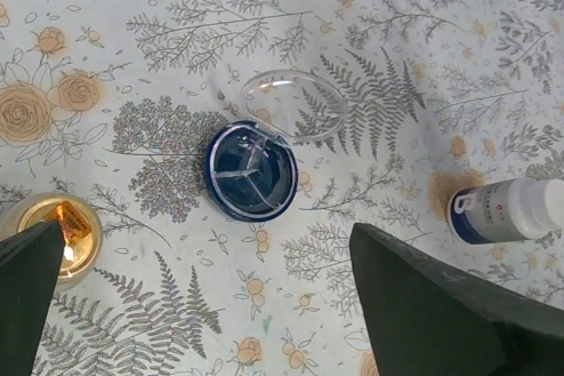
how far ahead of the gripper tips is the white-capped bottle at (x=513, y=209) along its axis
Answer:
14.3 centimeters.
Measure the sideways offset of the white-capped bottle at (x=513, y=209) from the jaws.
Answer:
24.0 centimeters to the right.
